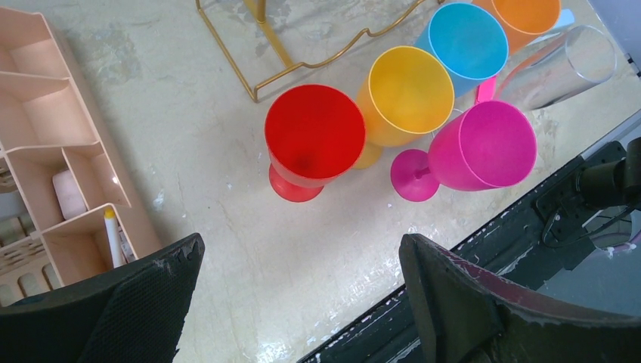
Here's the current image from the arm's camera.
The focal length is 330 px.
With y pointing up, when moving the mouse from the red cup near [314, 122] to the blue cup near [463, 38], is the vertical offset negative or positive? positive
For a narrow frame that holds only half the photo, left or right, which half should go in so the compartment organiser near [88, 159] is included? left
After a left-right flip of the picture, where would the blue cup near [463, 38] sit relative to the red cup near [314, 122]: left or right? left
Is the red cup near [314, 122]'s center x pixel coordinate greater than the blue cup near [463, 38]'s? no
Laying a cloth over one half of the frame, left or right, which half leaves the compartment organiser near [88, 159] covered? left
